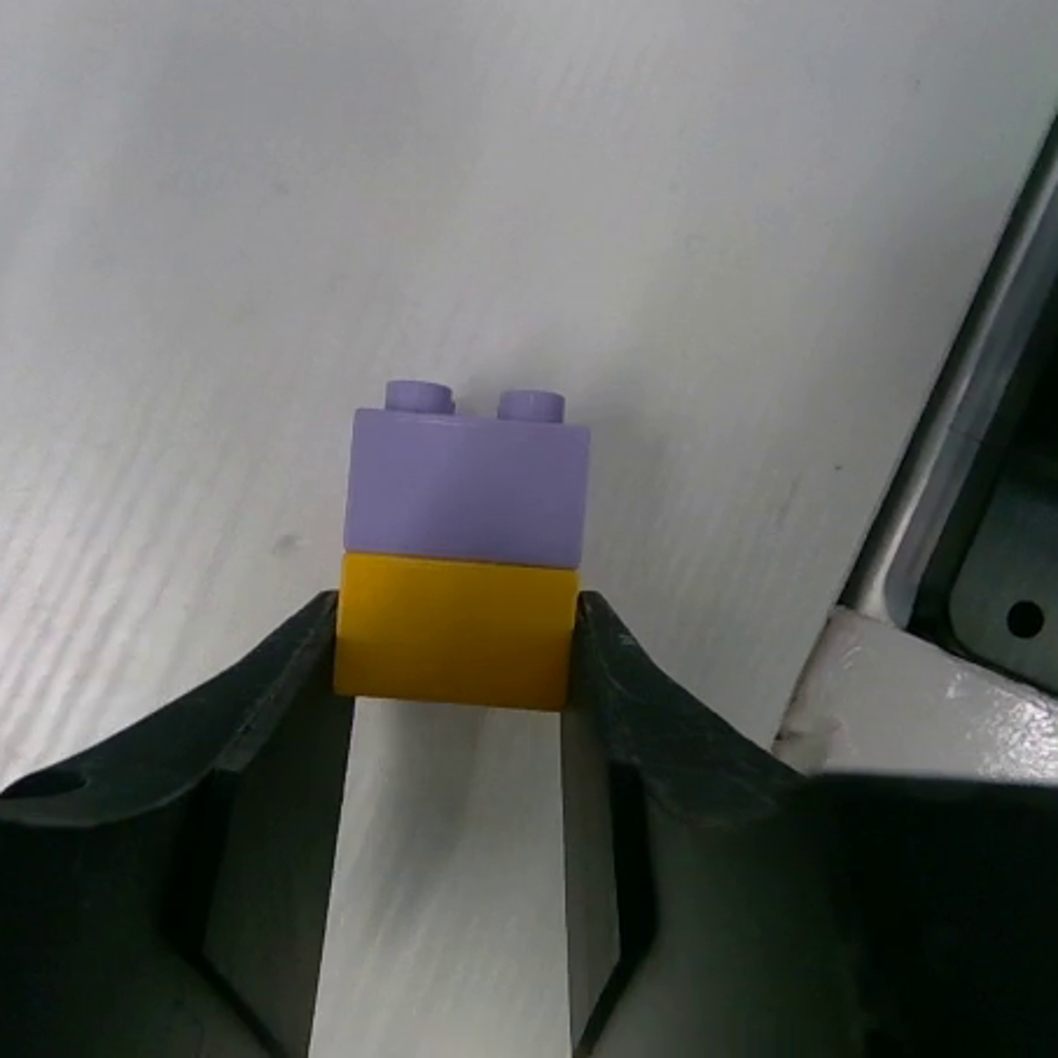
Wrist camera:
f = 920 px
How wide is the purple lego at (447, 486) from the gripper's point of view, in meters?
0.019 m

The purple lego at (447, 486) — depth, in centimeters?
11.8 cm

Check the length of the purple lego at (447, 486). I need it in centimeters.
3.1 cm

